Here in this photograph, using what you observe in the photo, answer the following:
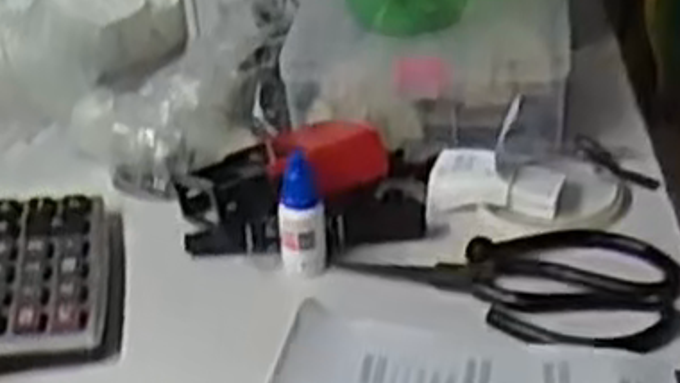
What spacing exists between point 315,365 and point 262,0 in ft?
1.317

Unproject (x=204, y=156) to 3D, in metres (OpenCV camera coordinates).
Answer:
(-0.090, -0.023, 0.833)

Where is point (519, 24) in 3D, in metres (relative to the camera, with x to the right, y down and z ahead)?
(0.128, -0.120, 0.911)

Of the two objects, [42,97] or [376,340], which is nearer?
[376,340]

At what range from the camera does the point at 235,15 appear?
923 millimetres

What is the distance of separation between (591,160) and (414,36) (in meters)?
0.136

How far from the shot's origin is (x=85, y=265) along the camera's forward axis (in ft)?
2.285

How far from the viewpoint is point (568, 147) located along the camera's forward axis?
788 mm

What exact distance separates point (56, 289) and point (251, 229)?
0.378 ft

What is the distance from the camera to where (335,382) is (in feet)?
1.976

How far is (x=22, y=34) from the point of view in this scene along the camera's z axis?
83.5 cm

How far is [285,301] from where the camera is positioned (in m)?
0.699

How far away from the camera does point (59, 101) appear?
84.1 centimetres

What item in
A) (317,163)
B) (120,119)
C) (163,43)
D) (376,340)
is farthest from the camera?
(163,43)

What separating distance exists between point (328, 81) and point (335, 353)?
0.242 m

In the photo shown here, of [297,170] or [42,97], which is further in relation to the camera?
[42,97]

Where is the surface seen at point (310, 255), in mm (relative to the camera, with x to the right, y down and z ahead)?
(-17, 35, 699)

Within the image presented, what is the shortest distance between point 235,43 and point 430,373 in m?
0.338

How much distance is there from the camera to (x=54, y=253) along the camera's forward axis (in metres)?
0.706

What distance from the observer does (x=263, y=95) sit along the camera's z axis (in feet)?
2.816

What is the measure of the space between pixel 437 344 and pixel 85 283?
0.197 m

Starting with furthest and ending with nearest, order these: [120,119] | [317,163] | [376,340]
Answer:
[120,119] > [317,163] > [376,340]
